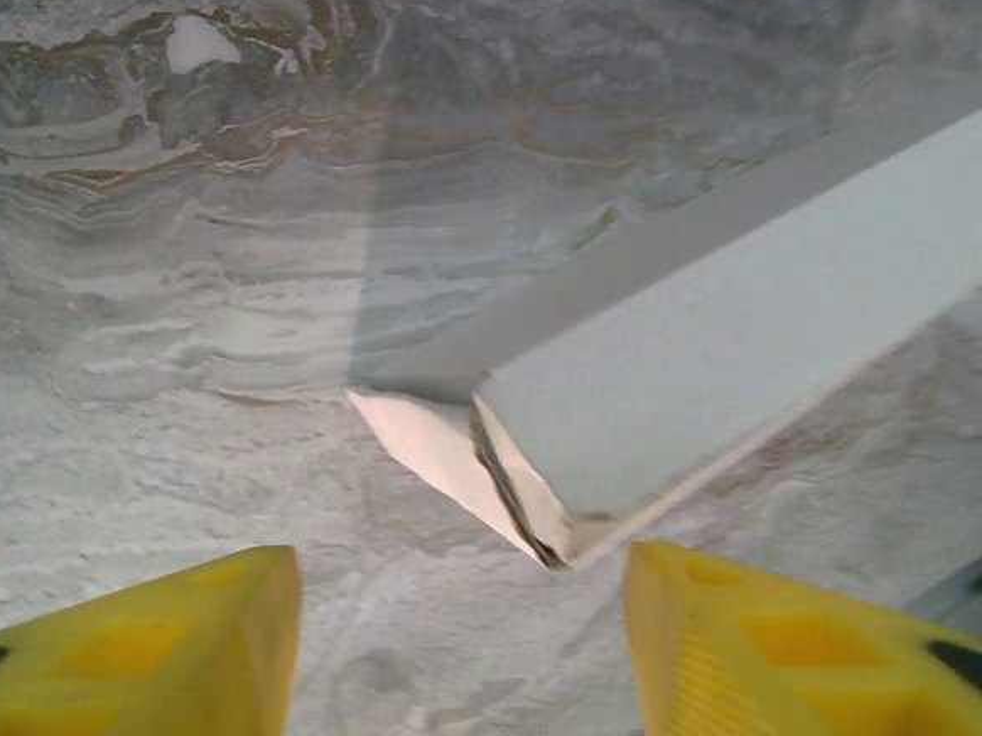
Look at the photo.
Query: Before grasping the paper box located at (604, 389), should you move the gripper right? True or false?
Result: True
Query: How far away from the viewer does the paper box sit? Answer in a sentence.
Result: The paper box sits 9.6cm from the camera.
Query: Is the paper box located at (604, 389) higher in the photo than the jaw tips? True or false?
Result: True.
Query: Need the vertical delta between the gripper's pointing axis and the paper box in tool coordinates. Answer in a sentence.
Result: Measured in the wrist cam image, the paper box's vertical distance from the end effector's aim line is 2.3cm up.
